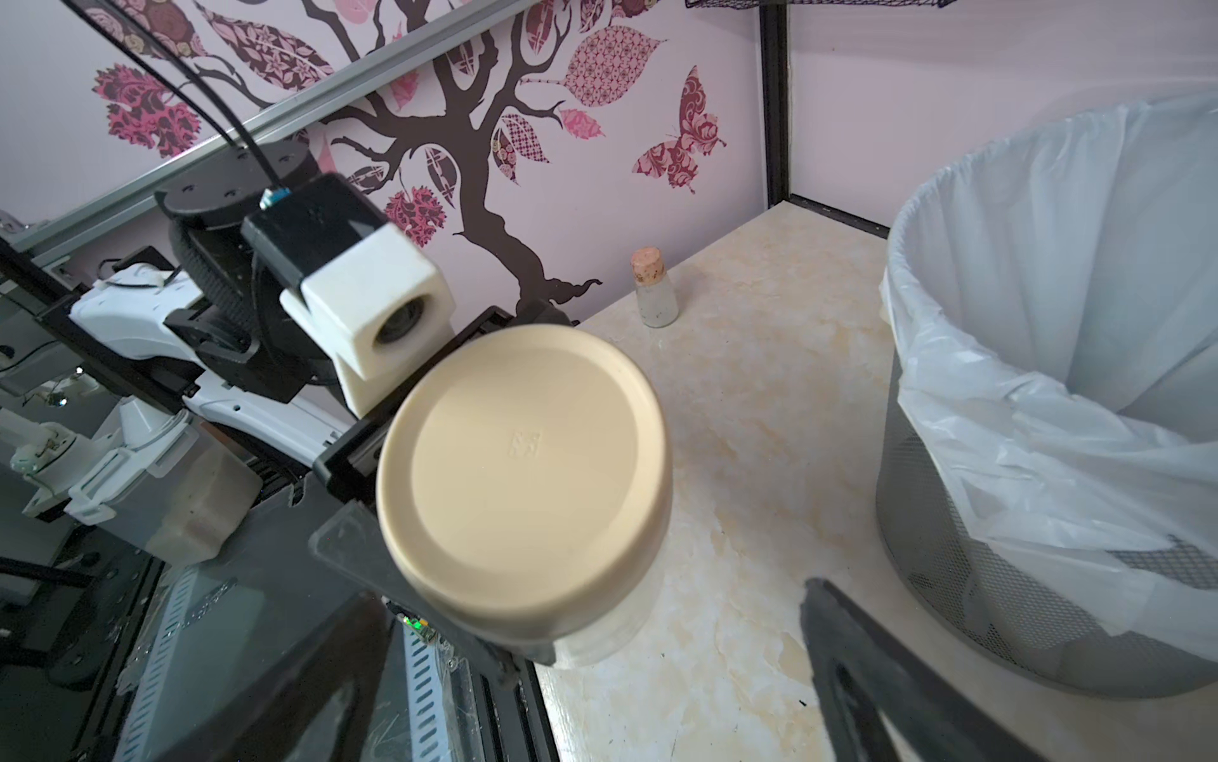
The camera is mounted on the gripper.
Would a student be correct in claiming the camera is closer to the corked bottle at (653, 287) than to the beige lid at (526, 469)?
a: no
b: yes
a

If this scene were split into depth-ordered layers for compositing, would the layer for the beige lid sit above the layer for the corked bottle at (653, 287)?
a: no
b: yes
b

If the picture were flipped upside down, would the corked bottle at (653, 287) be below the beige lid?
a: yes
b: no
a

